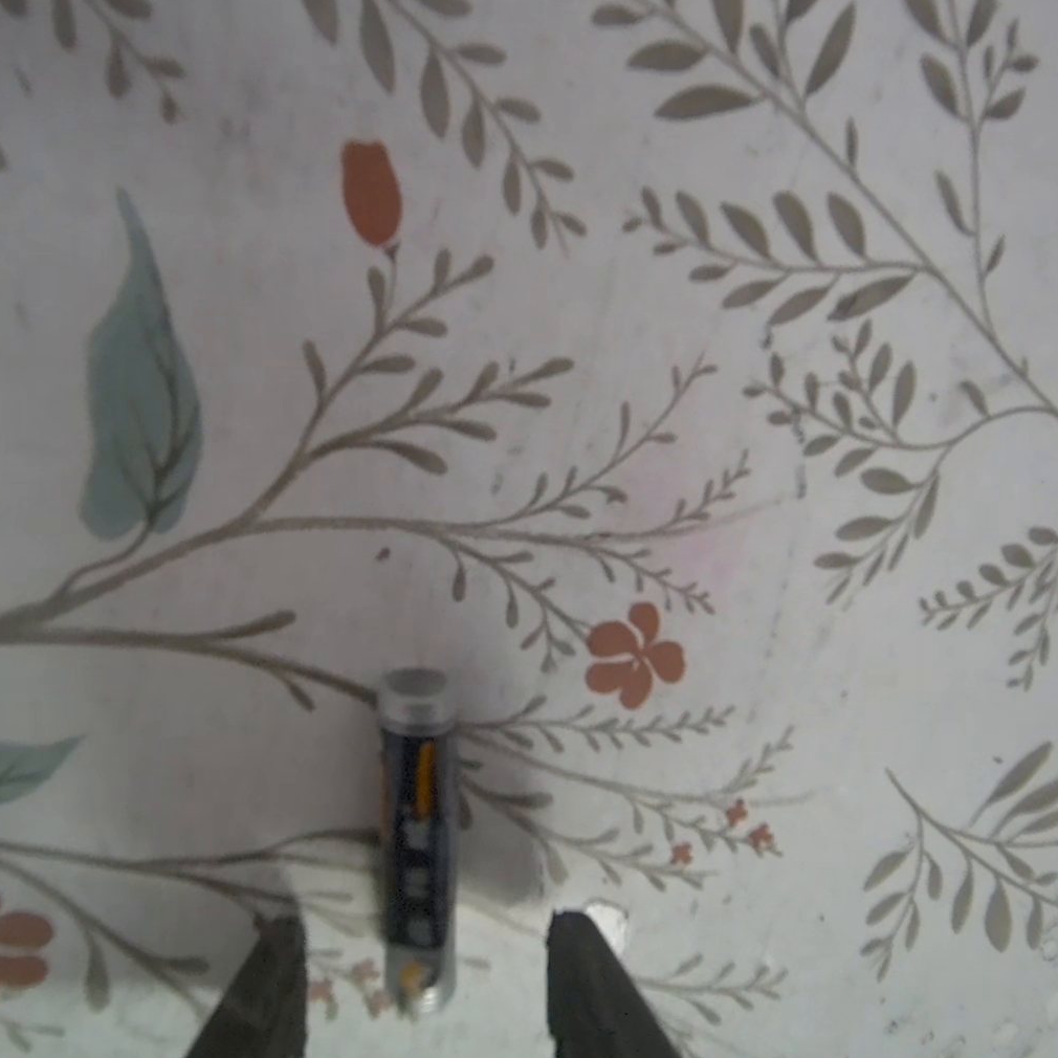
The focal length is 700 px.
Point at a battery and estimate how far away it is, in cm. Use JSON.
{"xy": [416, 697], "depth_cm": 8.9}
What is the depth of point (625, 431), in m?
0.09
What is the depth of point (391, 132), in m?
0.07
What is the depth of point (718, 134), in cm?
8.2
